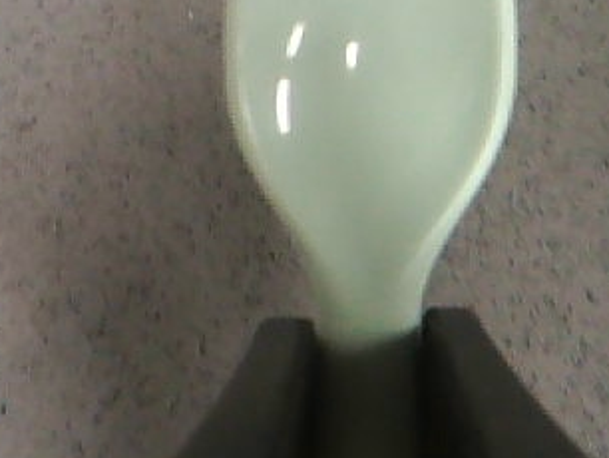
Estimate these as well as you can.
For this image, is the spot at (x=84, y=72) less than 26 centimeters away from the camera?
No.
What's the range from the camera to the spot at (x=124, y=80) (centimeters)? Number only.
38.4
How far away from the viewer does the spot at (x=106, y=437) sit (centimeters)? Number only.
33.4
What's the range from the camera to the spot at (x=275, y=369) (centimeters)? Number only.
10.2
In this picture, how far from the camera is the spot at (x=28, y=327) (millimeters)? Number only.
351
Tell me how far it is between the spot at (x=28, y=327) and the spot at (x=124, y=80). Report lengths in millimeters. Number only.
100
